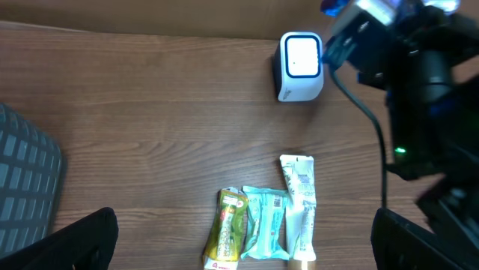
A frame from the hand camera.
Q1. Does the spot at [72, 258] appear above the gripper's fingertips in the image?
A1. no

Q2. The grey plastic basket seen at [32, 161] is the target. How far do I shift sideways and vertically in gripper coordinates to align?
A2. left by 28.8cm; down by 10.6cm

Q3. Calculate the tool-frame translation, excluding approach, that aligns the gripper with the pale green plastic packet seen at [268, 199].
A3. right by 5.1cm; down by 22.8cm

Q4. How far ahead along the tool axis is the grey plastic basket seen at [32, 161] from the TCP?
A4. around 21.1cm

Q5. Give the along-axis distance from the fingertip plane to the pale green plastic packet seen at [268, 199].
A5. around 27.7cm

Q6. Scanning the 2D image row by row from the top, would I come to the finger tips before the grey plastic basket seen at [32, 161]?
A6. no

